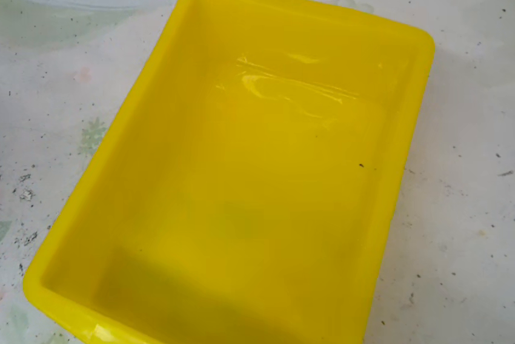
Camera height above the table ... 29.1 centimetres
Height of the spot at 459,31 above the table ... 0.0 centimetres
